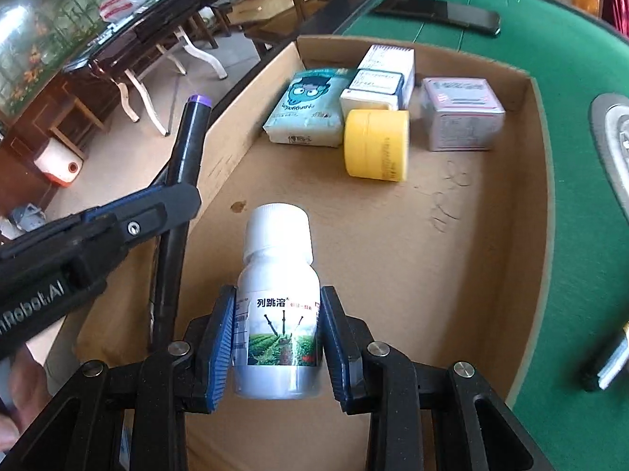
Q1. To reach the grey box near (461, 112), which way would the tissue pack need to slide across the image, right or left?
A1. right

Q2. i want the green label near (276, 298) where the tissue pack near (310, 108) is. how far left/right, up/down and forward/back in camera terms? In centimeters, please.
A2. 2.2 centimeters to the right, 9.8 centimeters up, 7.9 centimeters forward

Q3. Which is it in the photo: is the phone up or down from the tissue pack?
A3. up

